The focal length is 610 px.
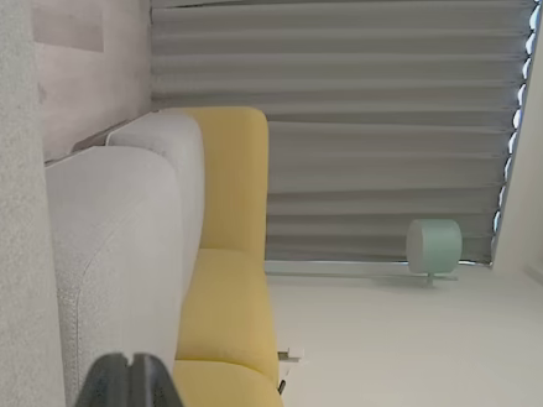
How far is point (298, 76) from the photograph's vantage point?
3680mm

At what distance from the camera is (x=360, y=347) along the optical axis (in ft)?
8.761

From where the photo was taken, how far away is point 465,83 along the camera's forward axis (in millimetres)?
3761

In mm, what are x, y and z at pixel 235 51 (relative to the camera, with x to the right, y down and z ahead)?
(-217, -833, 3624)

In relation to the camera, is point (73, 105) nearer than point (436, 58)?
Yes

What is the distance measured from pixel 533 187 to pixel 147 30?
7.610 feet

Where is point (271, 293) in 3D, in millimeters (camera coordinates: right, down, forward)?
(4, 478, 3284)

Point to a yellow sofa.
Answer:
(229, 312)

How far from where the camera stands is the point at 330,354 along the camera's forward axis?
8.428ft

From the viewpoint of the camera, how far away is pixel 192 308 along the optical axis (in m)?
2.081

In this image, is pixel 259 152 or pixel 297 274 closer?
pixel 259 152

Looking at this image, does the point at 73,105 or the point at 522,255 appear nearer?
the point at 73,105

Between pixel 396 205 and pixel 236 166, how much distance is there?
50.41 inches

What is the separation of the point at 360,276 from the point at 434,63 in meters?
1.200

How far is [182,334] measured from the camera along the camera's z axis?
6.098 ft

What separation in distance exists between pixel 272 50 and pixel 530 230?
5.919 ft

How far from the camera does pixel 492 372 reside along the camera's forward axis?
2518 millimetres

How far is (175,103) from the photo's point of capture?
3.636m
